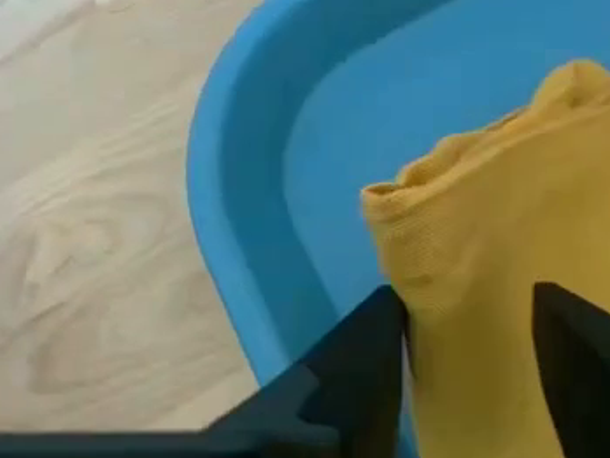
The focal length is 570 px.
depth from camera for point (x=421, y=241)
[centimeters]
10.0 centimeters.
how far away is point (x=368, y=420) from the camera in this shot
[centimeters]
7.1 centimeters.
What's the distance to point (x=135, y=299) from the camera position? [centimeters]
20.3 centimeters.
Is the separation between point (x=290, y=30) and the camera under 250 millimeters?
Yes.
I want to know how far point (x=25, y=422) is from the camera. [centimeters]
20.4 centimeters.
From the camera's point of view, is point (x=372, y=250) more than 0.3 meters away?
No.
